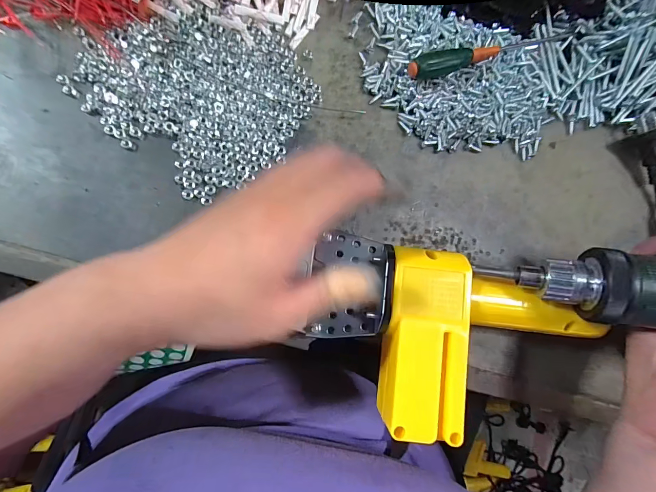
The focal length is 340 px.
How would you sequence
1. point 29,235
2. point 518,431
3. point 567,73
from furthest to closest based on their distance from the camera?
point 518,431
point 567,73
point 29,235

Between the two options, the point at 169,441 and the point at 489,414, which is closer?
the point at 169,441

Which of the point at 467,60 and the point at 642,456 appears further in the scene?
the point at 467,60

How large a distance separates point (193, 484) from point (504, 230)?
26.7cm

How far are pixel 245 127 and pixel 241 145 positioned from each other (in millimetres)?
14

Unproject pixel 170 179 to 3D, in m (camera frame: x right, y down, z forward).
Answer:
(-0.110, -0.047, 0.235)

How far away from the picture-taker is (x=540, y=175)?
28.4 cm

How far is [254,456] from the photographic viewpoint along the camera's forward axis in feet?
0.573

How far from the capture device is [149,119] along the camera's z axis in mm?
234

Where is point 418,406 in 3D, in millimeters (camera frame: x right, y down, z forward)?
(52, 93, 193)

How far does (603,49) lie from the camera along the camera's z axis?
0.288m

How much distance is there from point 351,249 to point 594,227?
8.86 inches

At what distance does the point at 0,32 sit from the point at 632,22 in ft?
1.554

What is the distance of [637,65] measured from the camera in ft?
0.922

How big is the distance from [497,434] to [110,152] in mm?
1304

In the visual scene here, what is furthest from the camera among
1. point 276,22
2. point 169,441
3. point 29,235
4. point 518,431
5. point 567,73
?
point 518,431

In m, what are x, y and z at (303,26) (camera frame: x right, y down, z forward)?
(-0.019, -0.169, 0.257)

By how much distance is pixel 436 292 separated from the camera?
0.666ft

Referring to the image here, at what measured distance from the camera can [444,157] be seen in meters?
0.271

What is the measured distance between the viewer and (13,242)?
0.721ft

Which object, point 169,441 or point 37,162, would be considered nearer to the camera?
point 169,441

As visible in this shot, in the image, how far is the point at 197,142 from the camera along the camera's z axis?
237 millimetres

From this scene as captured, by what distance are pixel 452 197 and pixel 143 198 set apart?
0.230 meters
